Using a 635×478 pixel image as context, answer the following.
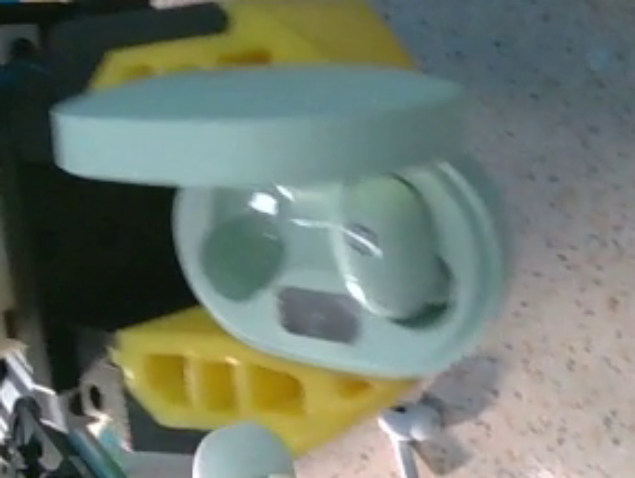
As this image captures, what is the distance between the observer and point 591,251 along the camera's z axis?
0.930 feet

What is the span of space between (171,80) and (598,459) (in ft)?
0.682

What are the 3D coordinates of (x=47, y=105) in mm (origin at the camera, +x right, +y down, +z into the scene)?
(-52, -26, 164)

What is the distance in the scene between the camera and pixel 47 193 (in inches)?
7.01

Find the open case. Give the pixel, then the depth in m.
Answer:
[339, 260], 0.137 m

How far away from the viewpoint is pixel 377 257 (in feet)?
0.419

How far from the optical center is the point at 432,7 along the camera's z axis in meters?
0.337

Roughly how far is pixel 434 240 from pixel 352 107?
0.108 ft

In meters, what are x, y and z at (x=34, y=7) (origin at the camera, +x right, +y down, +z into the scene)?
(-0.062, -0.050, 0.186)

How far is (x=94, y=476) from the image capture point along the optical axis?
0.495 m

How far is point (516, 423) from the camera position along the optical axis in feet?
0.981

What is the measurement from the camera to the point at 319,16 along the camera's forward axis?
152mm

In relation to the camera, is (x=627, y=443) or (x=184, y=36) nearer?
(x=184, y=36)

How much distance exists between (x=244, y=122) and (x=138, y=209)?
3.82 inches

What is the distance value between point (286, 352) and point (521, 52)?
0.195 m

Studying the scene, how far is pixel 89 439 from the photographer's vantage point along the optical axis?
19.99 inches

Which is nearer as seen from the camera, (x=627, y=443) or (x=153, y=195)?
(x=153, y=195)

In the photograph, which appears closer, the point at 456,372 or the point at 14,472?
the point at 456,372
